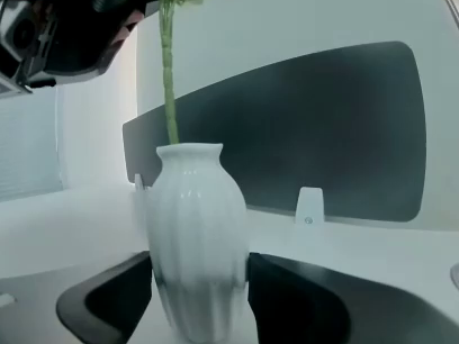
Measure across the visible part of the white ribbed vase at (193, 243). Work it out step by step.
Real size ~ 5.0 cm
Edges: (149, 250), (248, 236)
Size in the image = sqrt((248 - 149)**2 + (250 - 236)**2) = 100 px
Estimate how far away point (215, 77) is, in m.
0.503
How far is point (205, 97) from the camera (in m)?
0.330
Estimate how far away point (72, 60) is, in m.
0.090
